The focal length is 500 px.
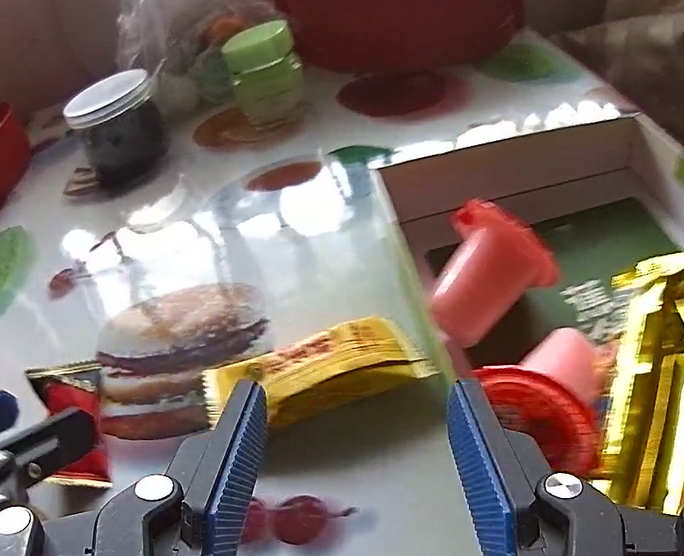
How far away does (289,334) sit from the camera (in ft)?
0.694

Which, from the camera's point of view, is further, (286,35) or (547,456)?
(286,35)

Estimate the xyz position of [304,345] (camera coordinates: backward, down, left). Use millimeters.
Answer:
(-183, 25, 14)

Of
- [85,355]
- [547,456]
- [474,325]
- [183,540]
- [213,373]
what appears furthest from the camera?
[85,355]

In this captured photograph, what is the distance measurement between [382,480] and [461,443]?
2.57 inches

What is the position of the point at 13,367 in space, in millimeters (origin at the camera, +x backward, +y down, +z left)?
(-226, 50, 181)

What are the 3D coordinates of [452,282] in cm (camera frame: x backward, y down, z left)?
(-17.5, 0.2, -4.0)

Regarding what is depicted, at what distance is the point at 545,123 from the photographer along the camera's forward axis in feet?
0.937

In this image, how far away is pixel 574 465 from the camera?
12.4cm

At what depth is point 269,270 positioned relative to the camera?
24.1 centimetres

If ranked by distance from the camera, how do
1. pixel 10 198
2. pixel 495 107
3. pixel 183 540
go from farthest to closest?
pixel 10 198
pixel 495 107
pixel 183 540

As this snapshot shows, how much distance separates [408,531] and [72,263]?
0.818 feet

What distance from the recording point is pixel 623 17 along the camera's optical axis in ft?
1.641

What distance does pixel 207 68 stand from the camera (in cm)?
37.5

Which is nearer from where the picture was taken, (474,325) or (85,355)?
(474,325)

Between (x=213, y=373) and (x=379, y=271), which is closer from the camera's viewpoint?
(x=213, y=373)

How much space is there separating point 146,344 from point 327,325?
0.089 metres

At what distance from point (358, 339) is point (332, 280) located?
0.174 ft

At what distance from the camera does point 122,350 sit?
221 millimetres

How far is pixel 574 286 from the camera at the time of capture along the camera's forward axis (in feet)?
0.640

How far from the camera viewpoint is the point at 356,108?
0.340m

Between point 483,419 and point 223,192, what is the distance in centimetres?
23.6

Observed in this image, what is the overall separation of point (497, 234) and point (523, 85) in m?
0.216
